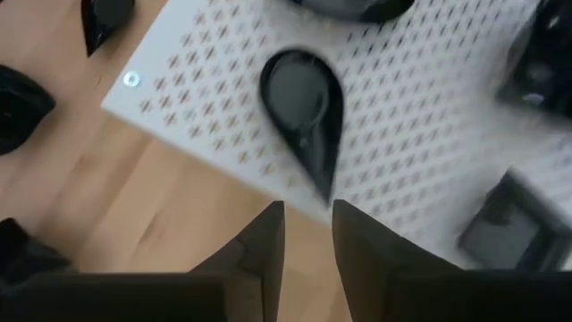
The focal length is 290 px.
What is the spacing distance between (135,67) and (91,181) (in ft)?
0.570

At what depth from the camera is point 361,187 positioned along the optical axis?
181 mm

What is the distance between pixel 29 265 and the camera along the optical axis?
0.796 ft

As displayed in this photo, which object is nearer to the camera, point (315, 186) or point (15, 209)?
point (315, 186)

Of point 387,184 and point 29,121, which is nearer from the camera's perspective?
point 387,184

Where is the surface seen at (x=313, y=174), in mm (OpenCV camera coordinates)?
(16, 7, 160)

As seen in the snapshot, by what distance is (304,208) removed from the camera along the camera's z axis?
175 mm

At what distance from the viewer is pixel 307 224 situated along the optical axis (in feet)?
1.017

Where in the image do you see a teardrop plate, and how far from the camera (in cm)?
(304, 106), 16.5 cm

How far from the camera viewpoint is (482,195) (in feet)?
0.631

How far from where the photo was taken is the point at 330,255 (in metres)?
0.310

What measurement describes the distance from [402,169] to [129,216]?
25.7cm

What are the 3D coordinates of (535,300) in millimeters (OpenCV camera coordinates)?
(31, 17, 35)

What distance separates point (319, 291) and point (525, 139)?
226mm

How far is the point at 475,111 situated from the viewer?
0.653 feet

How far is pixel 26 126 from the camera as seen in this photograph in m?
0.271

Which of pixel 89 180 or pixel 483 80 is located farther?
pixel 89 180

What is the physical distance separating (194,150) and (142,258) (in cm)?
17.6
